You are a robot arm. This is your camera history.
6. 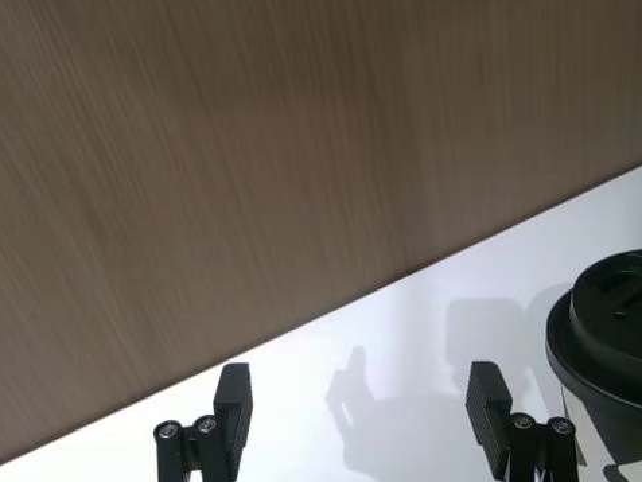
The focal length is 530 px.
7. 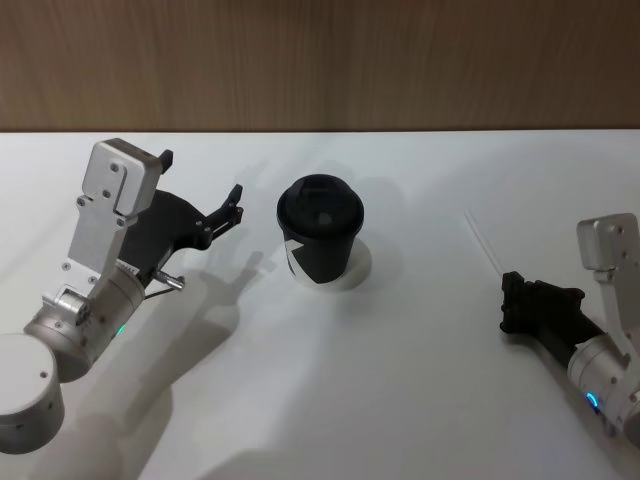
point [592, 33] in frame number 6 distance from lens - 0.442m
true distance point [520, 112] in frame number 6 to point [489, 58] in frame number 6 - 0.059m
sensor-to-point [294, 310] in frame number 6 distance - 0.414m
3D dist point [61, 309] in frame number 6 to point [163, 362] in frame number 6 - 0.081m
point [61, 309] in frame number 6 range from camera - 0.337m
